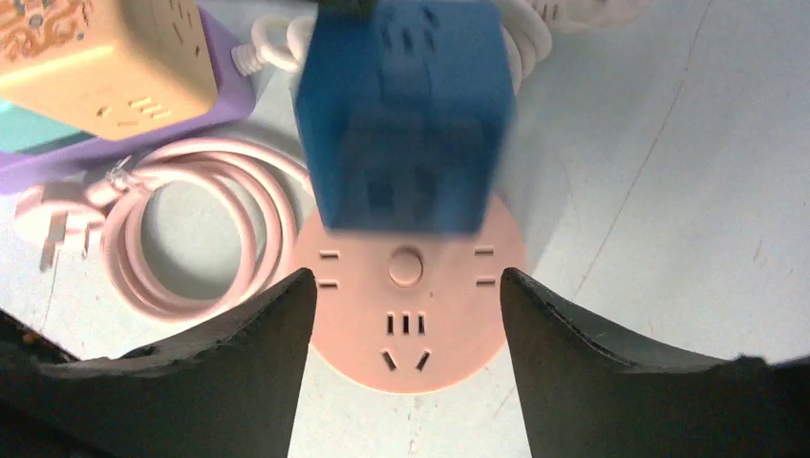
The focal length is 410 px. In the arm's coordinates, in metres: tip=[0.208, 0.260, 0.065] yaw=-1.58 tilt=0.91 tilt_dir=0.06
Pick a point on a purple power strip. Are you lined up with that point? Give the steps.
Purple power strip: pixel (26, 171)
Spot straight below the gripper: (414, 272)
Error right in the picture ≈ -0.189 m
Error up in the picture ≈ 0.050 m
Picture right, in the arm's axes = (cos(yaw), sin(yaw)) = (cos(-1.58), sin(-1.58)) = (-0.009, -1.000)
Picture up, in the arm's axes = (-sin(yaw), cos(yaw)) = (1.000, -0.009)
Move = error right · picture right + error up · picture up = -0.189 · (-0.009, -1.000) + 0.050 · (1.000, -0.009) = (0.052, 0.189) m
Goal = tip + move = (0.208, 0.260) + (0.052, 0.189) = (0.260, 0.449) m
Distance to move = √(0.052² + 0.189²) = 0.196 m
Lined up (within 0.02 m)? 0.196 ≥ 0.02, so no
